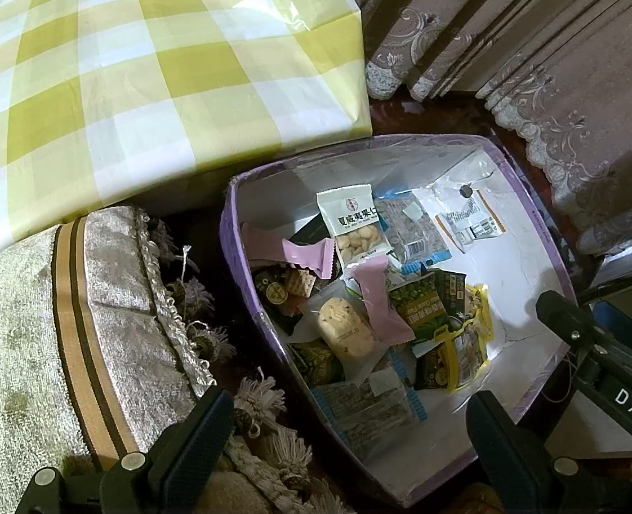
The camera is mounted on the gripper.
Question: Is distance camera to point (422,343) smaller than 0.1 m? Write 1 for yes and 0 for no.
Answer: 0

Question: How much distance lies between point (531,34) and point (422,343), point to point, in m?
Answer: About 1.360 m

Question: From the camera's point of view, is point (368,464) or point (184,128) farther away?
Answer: Point (368,464)

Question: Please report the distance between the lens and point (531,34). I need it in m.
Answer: About 0.949 m

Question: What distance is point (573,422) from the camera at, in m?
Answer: About 0.814 m

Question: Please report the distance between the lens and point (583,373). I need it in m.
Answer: About 0.115 m

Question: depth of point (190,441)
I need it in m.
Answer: About 0.073 m

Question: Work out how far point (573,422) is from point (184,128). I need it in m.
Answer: About 1.270 m

